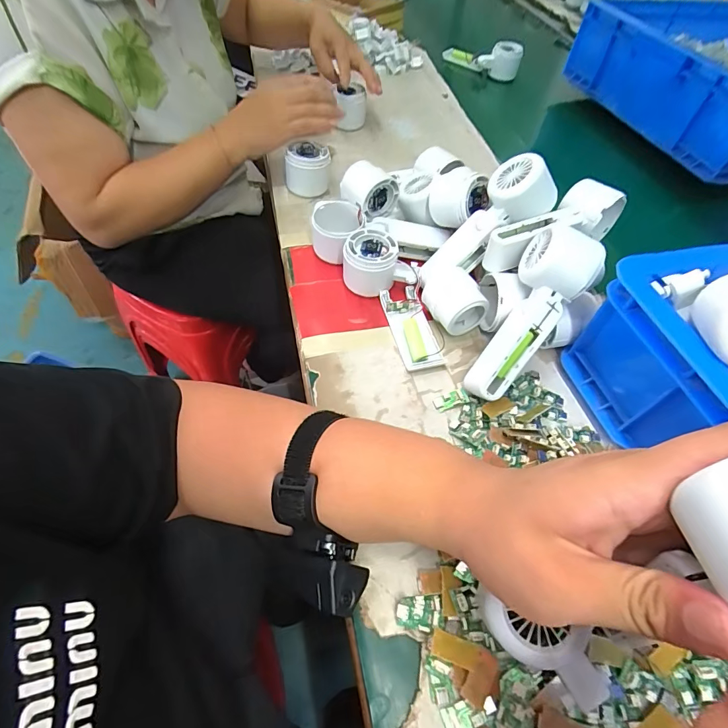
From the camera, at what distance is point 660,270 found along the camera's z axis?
1.013 feet

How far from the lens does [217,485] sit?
0.979ft

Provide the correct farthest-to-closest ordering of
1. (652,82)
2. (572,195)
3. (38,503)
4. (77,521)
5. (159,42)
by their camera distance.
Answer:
1. (652,82)
2. (159,42)
3. (572,195)
4. (77,521)
5. (38,503)

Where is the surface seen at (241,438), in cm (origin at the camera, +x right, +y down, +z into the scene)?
(-8.8, 5.4, 29.0)

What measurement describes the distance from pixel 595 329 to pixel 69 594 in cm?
42.5

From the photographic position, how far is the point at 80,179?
0.441 m

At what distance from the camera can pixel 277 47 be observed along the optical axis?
2.373 ft

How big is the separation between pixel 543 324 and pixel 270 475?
25.1cm

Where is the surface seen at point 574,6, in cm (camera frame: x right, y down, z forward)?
(53.0, -90.1, 101.7)

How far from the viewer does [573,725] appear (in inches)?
9.39

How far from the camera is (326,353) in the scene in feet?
1.305

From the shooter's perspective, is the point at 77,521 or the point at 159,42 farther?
the point at 159,42

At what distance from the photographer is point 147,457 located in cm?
30.5

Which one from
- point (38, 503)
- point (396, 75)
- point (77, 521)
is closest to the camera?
point (38, 503)

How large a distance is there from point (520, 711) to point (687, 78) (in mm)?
783

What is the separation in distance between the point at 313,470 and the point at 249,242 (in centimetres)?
55.4

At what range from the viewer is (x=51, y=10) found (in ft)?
1.313

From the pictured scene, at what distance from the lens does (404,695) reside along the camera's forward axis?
0.249 m

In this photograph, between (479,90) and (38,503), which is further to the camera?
(479,90)

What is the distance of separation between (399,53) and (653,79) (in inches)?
16.90

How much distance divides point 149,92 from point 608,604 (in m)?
0.660

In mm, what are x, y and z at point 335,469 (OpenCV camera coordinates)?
(-18, 65, 247)

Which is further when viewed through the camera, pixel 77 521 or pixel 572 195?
pixel 572 195
